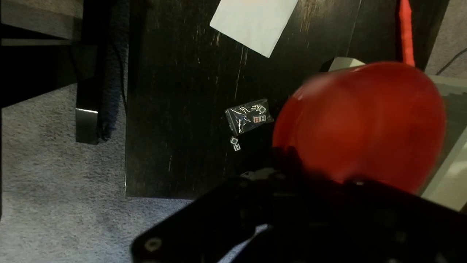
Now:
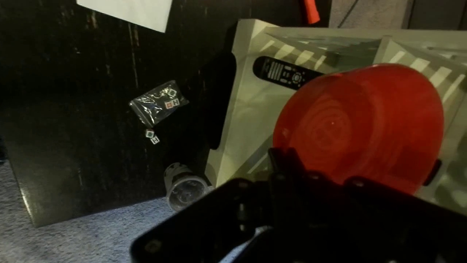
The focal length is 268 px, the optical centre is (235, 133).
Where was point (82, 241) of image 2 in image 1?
[142, 225]
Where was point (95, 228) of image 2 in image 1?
[155, 217]
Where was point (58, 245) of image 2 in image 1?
[123, 222]
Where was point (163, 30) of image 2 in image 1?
[268, 56]
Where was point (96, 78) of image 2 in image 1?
[205, 85]
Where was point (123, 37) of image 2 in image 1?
[235, 56]
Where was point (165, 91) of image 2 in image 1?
[257, 107]
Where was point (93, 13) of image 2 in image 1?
[218, 34]
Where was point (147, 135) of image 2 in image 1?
[232, 141]
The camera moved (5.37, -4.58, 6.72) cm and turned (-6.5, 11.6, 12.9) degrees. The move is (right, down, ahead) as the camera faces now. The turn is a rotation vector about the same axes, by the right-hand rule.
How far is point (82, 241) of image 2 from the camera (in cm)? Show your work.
Same point in image 1: (142, 225)
Lens distortion: small
Without the rotation = (142, 225) rotated by (6.5, -11.6, -12.9) degrees = (103, 224)
Disparity in x = 103 - 82 = 21 px
Pixels from centre = 103 - 235 = -132 px
Depth = (focal length * move right - pixels from centre * move ahead) / disparity = (268 * 5.37 - (-132) * 6.72) / 21 = (1439.16 - (-887.04)) / 21 = 2326.2 / 21 = 110.8 cm
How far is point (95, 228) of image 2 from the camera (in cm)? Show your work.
Same point in image 1: (155, 217)
Lens distortion: small
Without the rotation = (155, 217) rotated by (6.5, -11.6, -12.9) degrees = (115, 212)
Disparity in x = 115 - 95 = 20 px
Pixels from centre = 115 - 235 = -120 px
Depth = (focal length * move right - pixels from centre * move ahead) / disparity = (268 * 5.37 - (-120) * 6.72) / 20 = (1439.16 - (-806.4)) / 20 = 2245.56 / 20 = 112.3 cm
